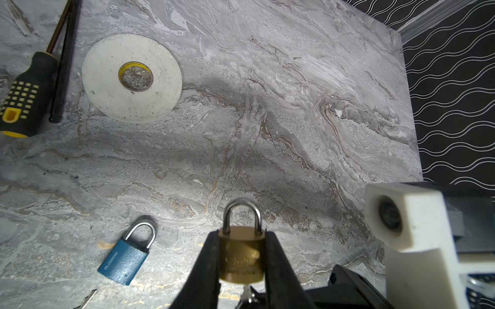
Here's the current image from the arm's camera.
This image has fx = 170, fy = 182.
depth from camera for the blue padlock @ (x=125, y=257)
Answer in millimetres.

approximately 197 mm

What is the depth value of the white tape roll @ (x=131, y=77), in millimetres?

approximately 239 mm

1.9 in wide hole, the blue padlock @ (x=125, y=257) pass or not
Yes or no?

yes

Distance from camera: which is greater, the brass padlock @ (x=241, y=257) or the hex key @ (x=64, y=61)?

the hex key

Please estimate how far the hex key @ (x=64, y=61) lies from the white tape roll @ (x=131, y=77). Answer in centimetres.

approximately 7 cm

